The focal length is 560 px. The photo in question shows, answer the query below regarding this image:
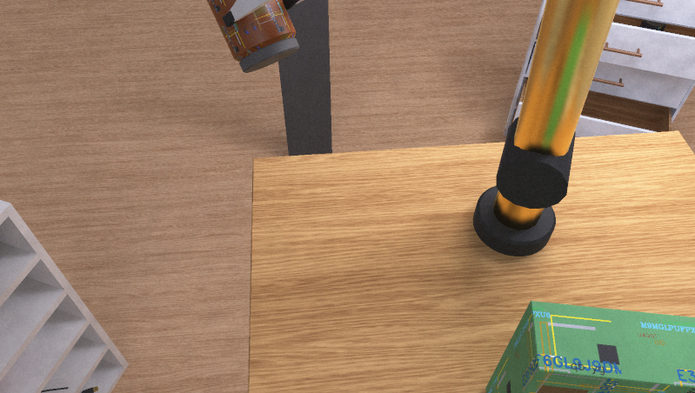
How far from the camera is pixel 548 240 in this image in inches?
31.07

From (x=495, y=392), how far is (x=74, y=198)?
179.5 centimetres

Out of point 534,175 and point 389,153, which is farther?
point 389,153

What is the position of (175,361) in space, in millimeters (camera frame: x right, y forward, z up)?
(-495, 1601, -474)

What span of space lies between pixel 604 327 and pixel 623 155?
519 mm

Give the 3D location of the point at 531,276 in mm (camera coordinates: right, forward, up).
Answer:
(255, 769, -110)

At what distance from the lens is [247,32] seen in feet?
2.202

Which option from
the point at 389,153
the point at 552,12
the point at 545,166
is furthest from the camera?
the point at 389,153

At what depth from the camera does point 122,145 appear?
215.8cm

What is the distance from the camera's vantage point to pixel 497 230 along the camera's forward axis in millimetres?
775

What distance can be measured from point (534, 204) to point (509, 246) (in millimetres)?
87

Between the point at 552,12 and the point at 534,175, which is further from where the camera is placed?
the point at 534,175

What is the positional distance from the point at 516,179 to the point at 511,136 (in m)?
0.063

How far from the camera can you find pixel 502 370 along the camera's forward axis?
0.592 meters

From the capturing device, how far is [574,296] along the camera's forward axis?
0.748 meters

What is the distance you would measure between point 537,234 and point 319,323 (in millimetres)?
324

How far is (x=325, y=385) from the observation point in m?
0.669

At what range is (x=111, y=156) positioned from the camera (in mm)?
2120

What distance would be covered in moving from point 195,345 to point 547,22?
1.396 meters

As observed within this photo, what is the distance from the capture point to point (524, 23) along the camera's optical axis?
8.849 feet

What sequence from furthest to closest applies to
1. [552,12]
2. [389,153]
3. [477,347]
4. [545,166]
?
[389,153]
[477,347]
[545,166]
[552,12]

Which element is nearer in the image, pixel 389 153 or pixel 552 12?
pixel 552 12

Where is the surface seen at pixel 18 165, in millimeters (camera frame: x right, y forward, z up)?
(-1233, 2089, 116)
